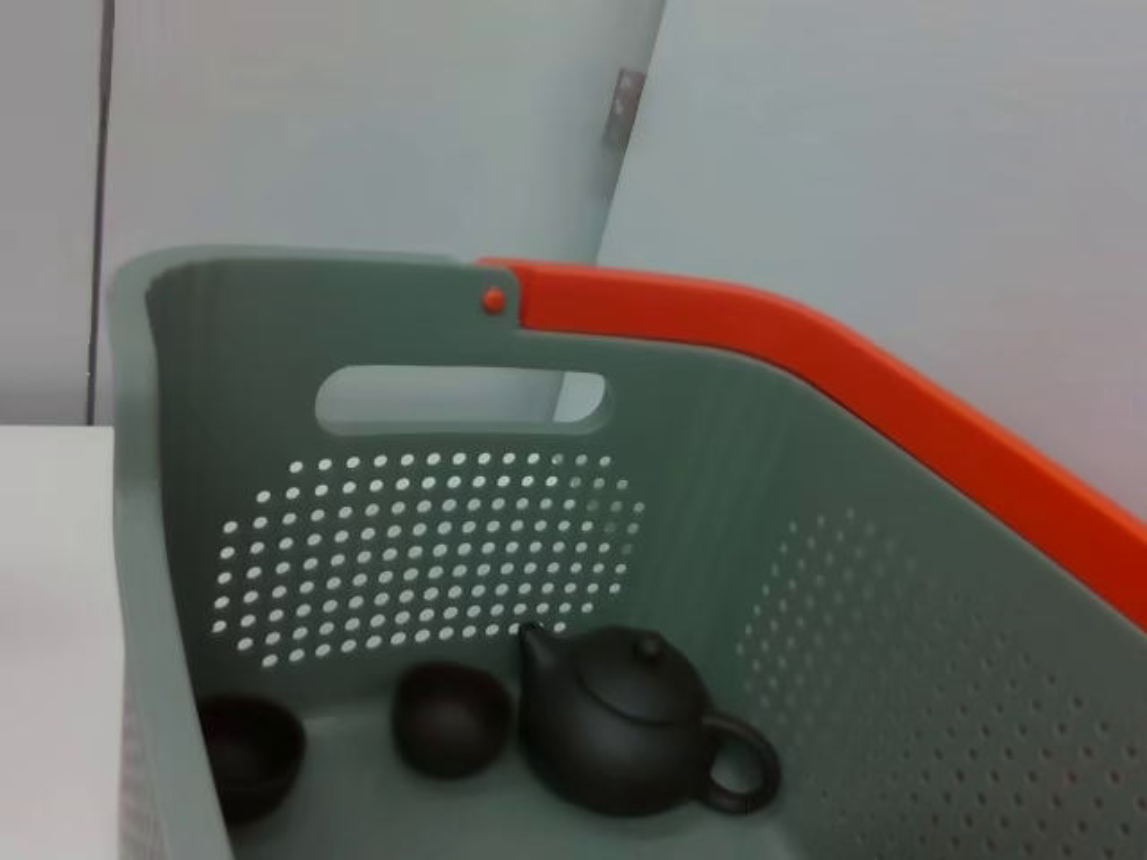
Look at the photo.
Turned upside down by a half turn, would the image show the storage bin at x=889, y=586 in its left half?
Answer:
yes
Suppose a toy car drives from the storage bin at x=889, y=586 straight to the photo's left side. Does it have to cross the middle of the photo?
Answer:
yes
